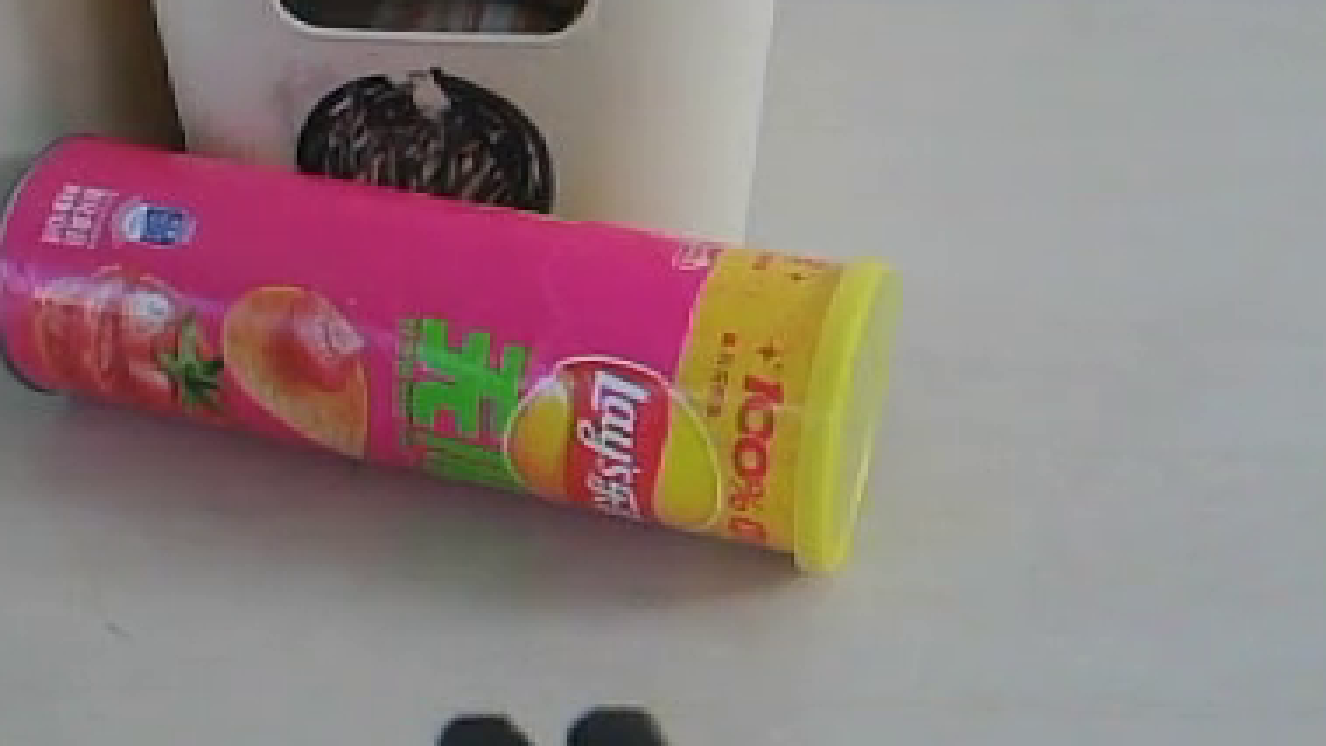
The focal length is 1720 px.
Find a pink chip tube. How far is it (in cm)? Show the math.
Pixel: (449, 348)
Edges: (411, 467), (460, 209)
Size in pixels = √((460 − 411)² + (467 − 209)²) = 263 px
Actual size ≈ 6.1 cm
Distance from the camera = focal length × actual size / size in pixels = 1720 × 6.1 / 263 = 39.9 cm
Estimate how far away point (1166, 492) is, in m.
0.42
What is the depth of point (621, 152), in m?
0.44
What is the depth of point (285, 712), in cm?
36.5
